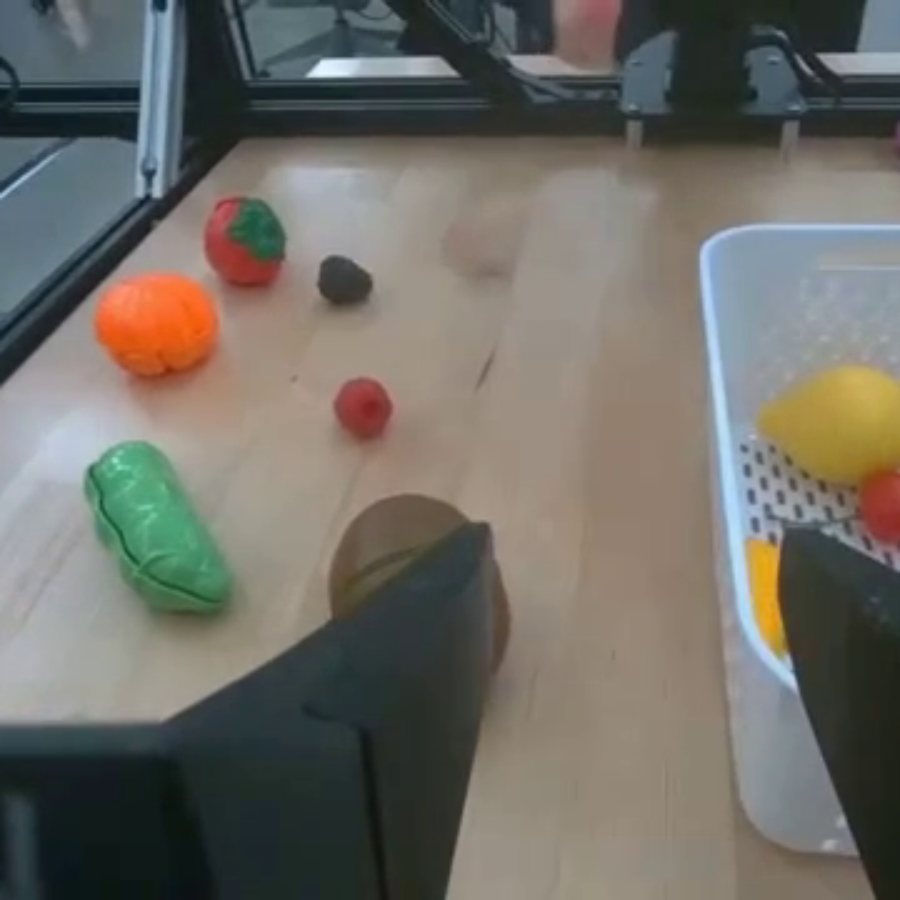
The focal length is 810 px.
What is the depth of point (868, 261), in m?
0.29
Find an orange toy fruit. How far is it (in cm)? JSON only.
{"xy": [156, 326], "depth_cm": 36.7}
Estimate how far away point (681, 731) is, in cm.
24.2
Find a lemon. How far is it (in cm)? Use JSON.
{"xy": [851, 423], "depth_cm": 29.0}
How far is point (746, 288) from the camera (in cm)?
29.9
